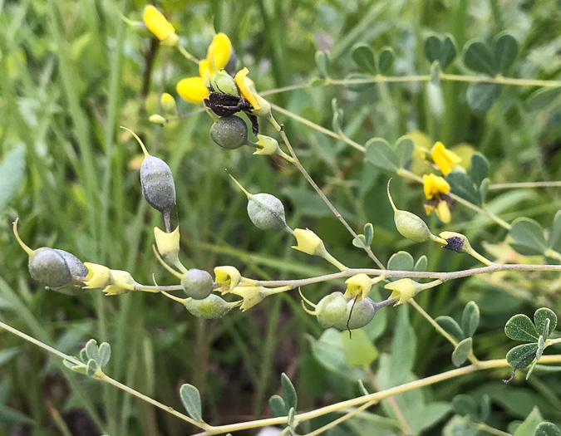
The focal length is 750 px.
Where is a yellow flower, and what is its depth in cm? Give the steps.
Position in the image: (206, 70)
Endpoints: (186, 100), (228, 37)
Size in the image = sqrt((228 - 186)^2 + (100 - 37)^2) = 76 px
True size: about 1.4 cm
Depth = focal length * true size / size in the image = 750 * 1.4 / 76 = 13.8 cm
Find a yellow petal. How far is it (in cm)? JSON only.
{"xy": [246, 88], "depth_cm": 12.4}
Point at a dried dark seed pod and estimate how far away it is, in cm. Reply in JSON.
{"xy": [158, 183], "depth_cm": 12.3}
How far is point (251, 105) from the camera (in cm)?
12.6
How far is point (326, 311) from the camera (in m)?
0.11
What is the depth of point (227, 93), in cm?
12.4
